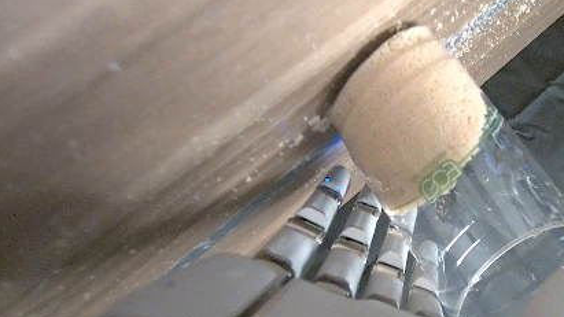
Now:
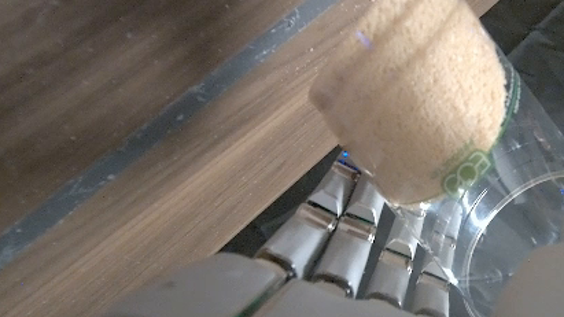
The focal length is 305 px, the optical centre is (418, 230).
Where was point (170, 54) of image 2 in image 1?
[180, 233]
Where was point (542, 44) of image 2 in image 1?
[559, 99]
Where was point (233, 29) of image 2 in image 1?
[245, 192]
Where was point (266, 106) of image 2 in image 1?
[277, 214]
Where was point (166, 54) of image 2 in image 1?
[176, 235]
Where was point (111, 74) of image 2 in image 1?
[119, 270]
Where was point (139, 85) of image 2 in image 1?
[147, 264]
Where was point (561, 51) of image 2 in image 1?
out of view
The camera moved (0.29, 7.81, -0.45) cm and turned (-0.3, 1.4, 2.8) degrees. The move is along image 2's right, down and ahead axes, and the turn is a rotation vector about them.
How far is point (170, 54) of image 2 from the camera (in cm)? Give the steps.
In image 1: (180, 233)
Lens distortion: small, but non-square pixels can throw off triangulation
Depth by eye ≈ 13.6 cm
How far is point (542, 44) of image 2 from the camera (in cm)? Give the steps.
In image 1: (559, 99)
Lens distortion: small, but non-square pixels can throw off triangulation
Depth by eye ≈ 52.8 cm
